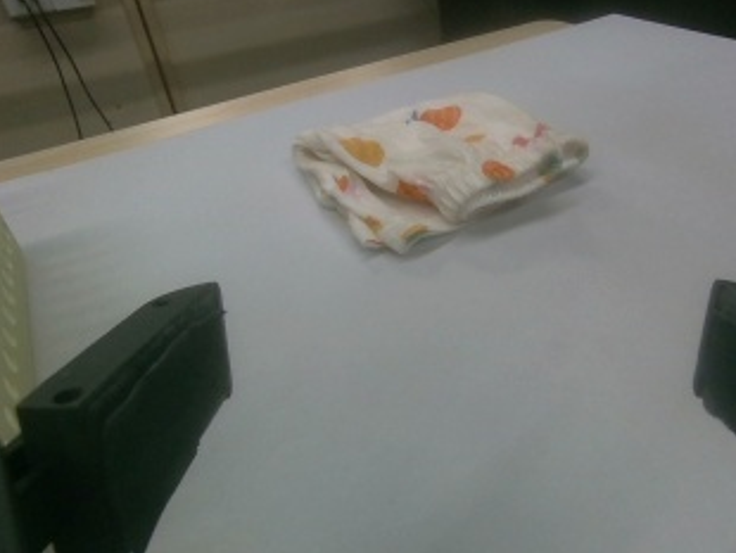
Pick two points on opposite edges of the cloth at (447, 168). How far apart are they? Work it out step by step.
Actual span ≈ 15.2 cm
Edge pixels: (319, 201), (573, 137)
Span in pixels = √((573 - 319)² + (201 - 137)²) = 262 px
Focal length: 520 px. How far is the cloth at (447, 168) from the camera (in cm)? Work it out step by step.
Depth = focal length × actual span / span in pixels = 520 × 15.2 / 262 = 30.2 cm
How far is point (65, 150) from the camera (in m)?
0.428
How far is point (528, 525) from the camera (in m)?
0.155
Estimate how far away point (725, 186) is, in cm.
30.2
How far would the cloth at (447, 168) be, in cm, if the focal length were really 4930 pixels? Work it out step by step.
Depth = focal length × actual span / span in pixels = 4930 × 15.2 / 262 = 286.0 cm
